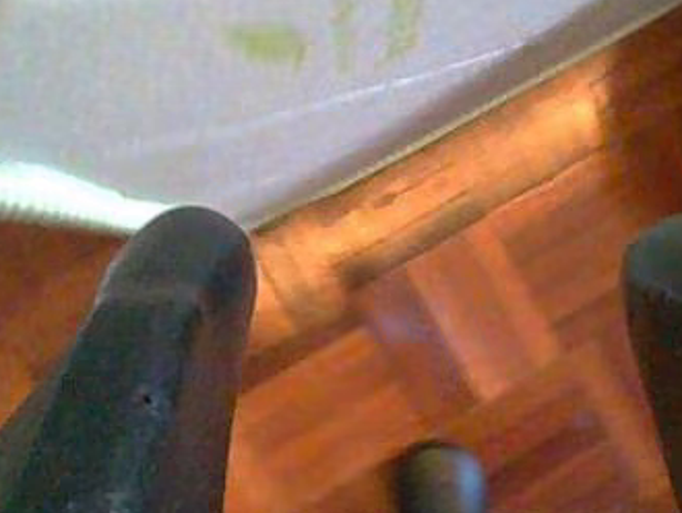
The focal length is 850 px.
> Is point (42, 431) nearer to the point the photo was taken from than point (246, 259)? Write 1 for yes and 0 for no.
1
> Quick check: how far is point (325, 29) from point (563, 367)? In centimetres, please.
44
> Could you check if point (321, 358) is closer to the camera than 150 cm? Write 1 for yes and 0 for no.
1
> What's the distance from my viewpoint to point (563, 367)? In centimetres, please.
65
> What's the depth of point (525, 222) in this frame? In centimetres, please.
64
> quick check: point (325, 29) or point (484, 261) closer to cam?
point (325, 29)
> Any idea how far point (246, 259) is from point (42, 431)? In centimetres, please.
4
